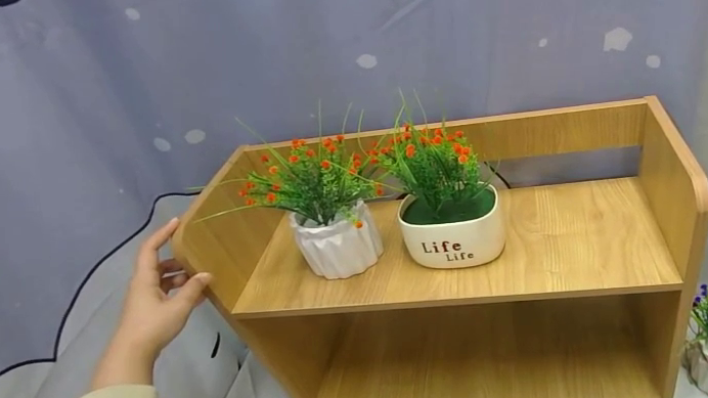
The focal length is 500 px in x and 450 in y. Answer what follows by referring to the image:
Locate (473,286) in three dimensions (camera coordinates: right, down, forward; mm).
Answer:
(124, 102, 508)

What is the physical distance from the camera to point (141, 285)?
0.505 m

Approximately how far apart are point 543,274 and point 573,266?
33mm

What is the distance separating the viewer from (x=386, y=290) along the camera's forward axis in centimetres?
54.6

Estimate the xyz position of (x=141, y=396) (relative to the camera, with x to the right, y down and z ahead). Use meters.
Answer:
(-0.162, 0.172, 0.426)

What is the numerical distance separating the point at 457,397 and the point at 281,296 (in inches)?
11.93

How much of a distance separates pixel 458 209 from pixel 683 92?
0.301 meters

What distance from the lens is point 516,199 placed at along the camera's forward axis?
2.013 feet

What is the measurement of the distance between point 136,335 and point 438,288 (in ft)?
0.907

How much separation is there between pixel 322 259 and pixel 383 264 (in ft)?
0.235

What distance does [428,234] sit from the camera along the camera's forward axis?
0.517 m

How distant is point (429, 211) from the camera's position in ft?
1.748

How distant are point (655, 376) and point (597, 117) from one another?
1.256ft

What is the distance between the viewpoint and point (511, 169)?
2.012 ft

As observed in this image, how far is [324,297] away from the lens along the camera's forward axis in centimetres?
56.9

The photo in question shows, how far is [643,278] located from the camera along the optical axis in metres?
0.442

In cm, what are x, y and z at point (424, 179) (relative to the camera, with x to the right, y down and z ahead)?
(7.1, -2.2, 49.7)

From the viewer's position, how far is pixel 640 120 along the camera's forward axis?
1.709 feet
